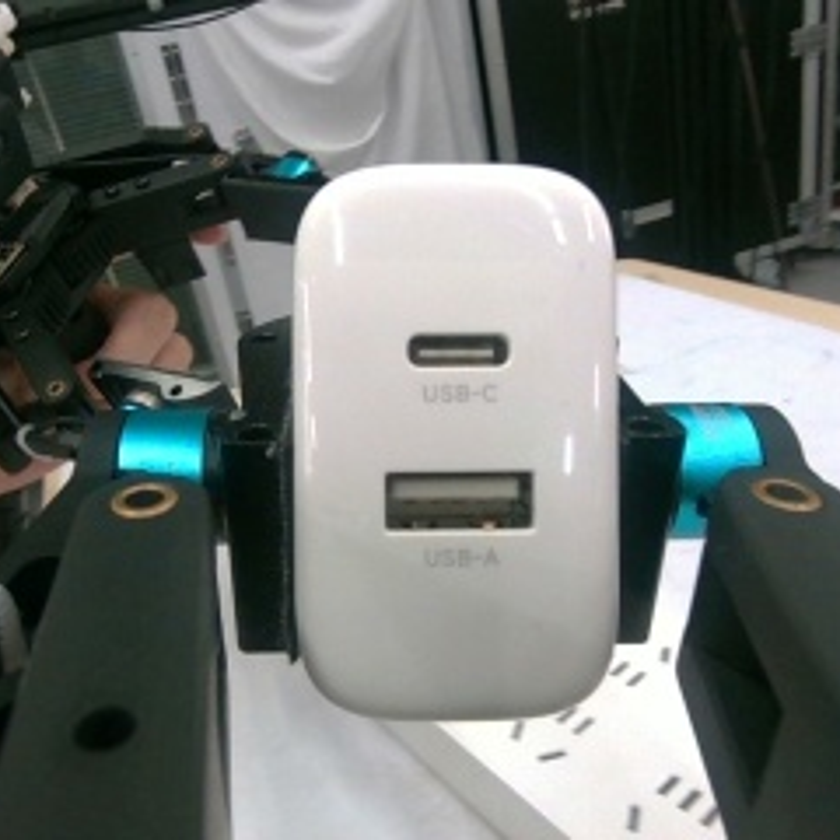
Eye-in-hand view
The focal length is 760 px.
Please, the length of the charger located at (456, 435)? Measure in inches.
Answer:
2.2 in
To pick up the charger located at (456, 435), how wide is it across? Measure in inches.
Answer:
1.3 in
